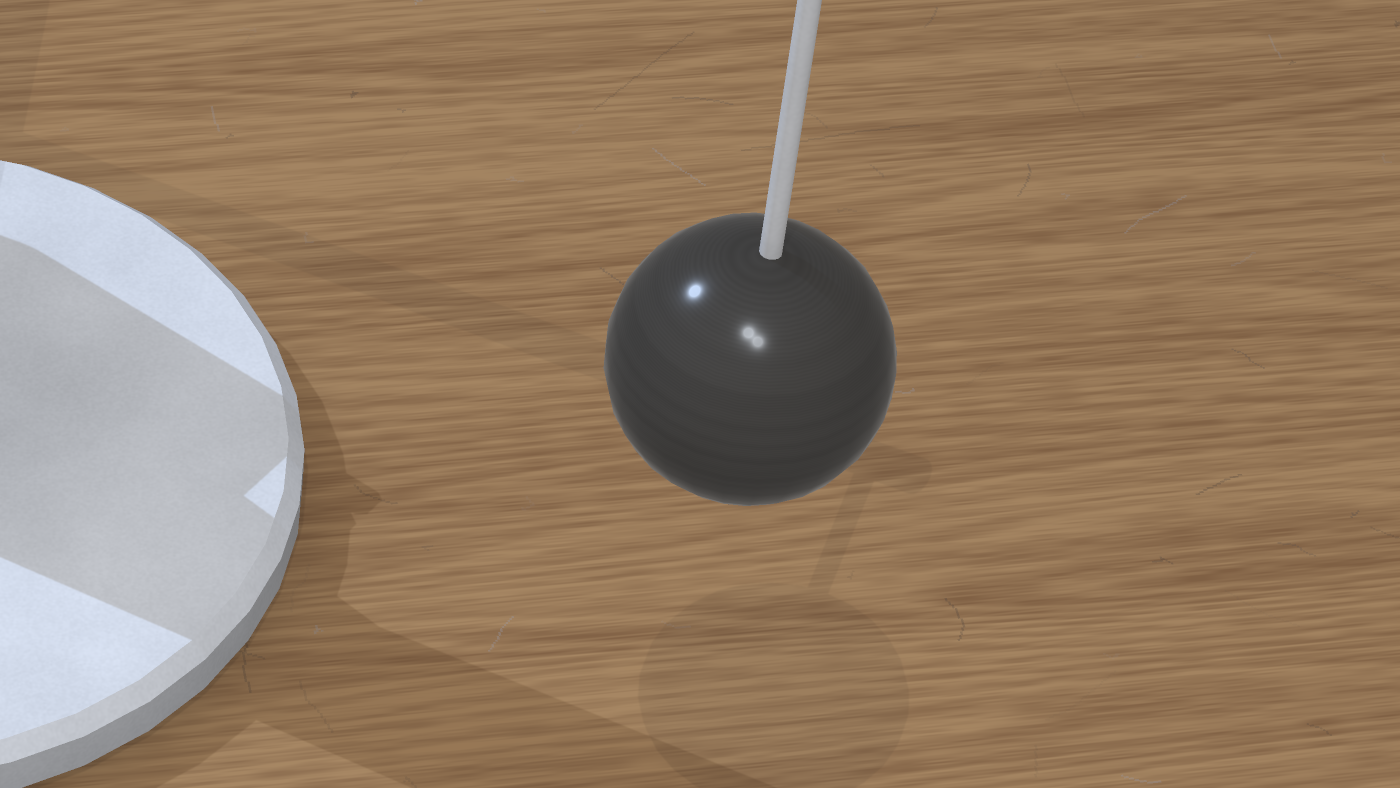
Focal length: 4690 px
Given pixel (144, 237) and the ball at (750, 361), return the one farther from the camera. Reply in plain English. Pixel (144, 237), I'd say.
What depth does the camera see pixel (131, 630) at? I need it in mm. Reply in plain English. 824 mm, roughly.
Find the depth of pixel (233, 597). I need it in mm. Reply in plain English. Around 832 mm.
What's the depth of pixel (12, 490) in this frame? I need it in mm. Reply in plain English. Estimated at 844 mm.
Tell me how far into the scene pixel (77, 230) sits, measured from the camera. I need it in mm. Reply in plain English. 891 mm.
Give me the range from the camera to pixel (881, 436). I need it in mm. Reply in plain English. Pixel (881, 436) sits about 894 mm away.
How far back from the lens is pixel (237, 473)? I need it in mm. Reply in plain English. It's roughly 853 mm from the lens.
